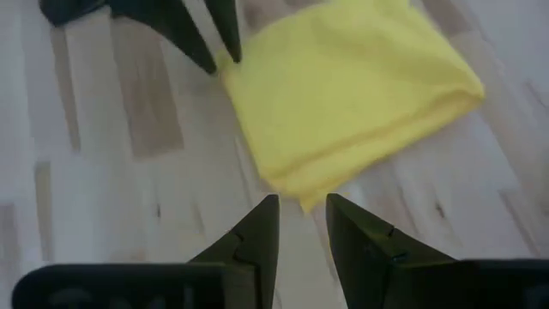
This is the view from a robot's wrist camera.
Prompt: Depth to the yellow towel located at column 343, row 95, please.
A: 44 centimeters
B: 26 centimeters
Response: B: 26 centimeters

Prompt: Quick one: depth of pixel column 331, row 38?
A: 27 centimeters
B: 82 centimeters
C: 47 centimeters
Response: A: 27 centimeters

Prompt: I'd like the distance from the camera to pixel column 0, row 99.
A: 27 centimeters
B: 46 centimeters
Response: A: 27 centimeters

Prompt: what depth is pixel column 371, row 247 at
A: 1 centimeter
B: 3 centimeters
C: 7 centimeters
D: 2 centimeters
Response: C: 7 centimeters

